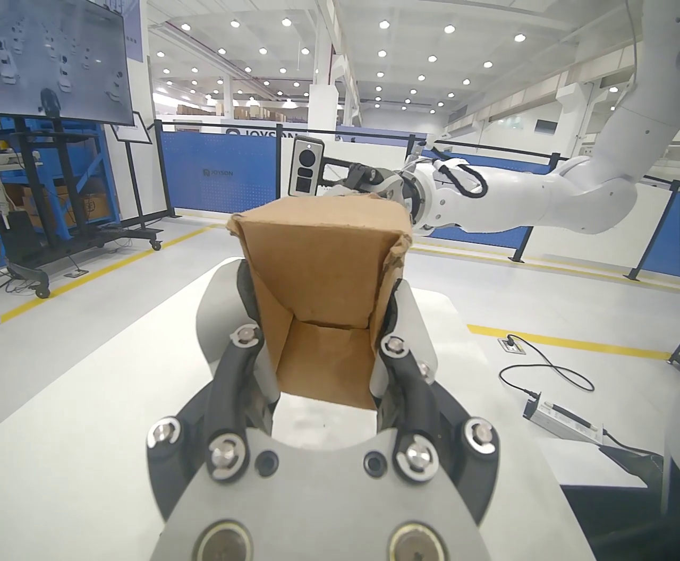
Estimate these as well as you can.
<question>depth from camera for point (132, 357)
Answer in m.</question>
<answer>0.342 meters</answer>
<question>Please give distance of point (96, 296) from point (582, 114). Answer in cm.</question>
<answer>671.8 centimeters</answer>
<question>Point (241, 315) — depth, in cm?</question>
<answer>9.4 centimeters</answer>
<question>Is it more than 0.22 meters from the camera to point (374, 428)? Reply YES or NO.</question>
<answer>YES</answer>
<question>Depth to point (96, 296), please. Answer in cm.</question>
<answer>153.3 centimeters</answer>
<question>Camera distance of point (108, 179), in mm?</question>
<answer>2382 millimeters</answer>
